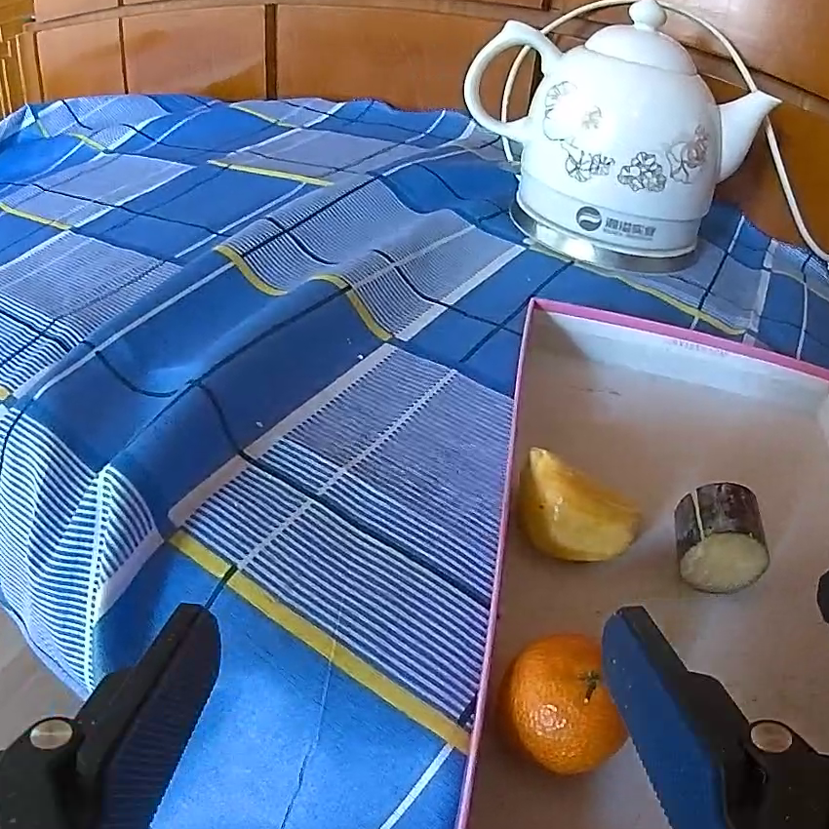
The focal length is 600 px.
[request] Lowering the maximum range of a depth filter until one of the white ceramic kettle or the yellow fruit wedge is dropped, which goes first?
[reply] the white ceramic kettle
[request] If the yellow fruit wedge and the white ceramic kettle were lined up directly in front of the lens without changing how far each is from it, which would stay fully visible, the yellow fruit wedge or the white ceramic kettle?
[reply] the yellow fruit wedge
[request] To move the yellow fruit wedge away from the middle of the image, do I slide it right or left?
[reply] right
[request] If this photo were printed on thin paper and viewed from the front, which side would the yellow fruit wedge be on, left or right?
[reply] right
